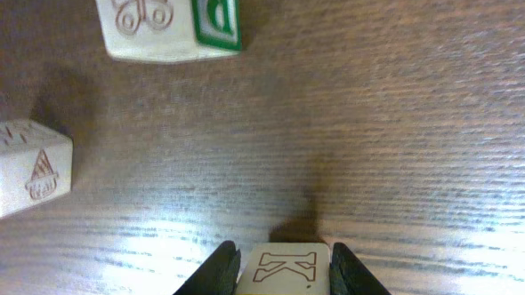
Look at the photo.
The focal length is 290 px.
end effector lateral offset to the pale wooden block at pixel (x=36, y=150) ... Left by 106 mm
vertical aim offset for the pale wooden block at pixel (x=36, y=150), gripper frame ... Up by 20 mm
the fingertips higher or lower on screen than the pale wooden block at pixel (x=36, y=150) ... Lower
